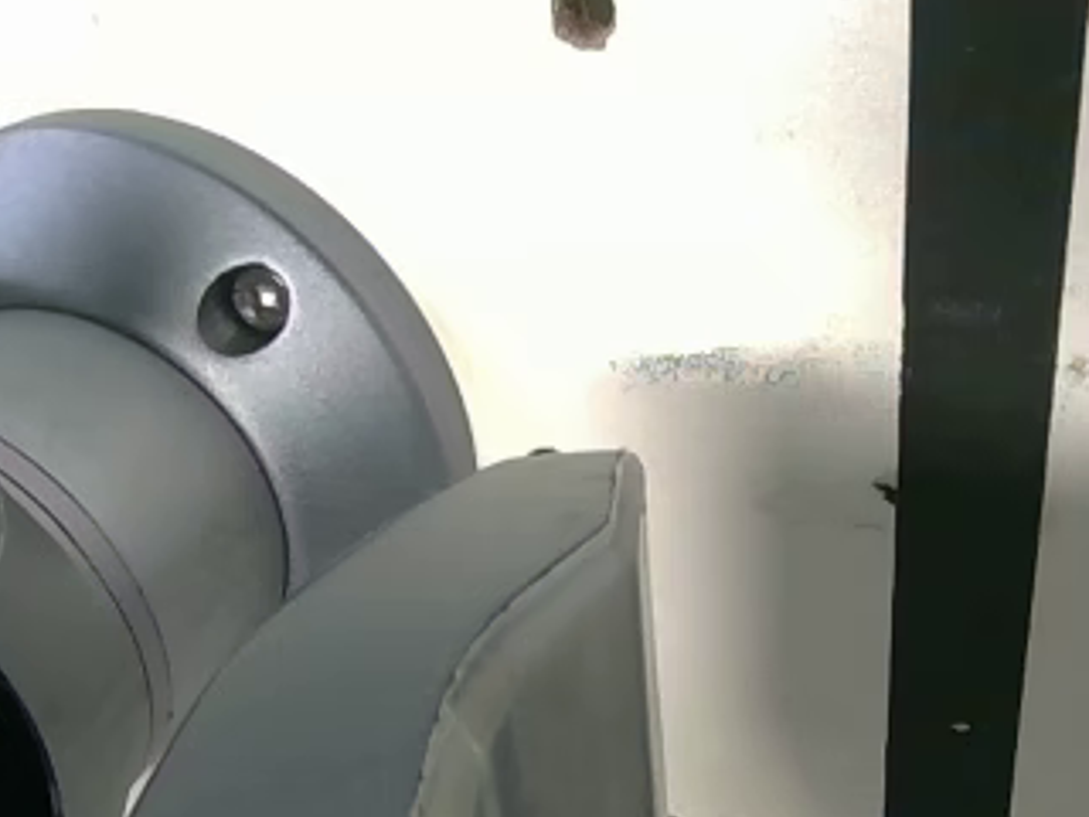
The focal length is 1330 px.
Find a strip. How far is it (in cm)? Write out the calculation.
Pixel: (985, 382)
Opposite edges: (899, 381), (1052, 395)
Span in the image = sqrt((1052 - 899)^2 + (395 - 381)^2) = 154 px
Actual span: about 2.0 cm
Depth = focal length * actual span / span in the image = 1330 * 2.0 / 154 = 17.3 cm
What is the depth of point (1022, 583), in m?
0.19
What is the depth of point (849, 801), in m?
0.22
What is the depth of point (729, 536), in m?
0.20
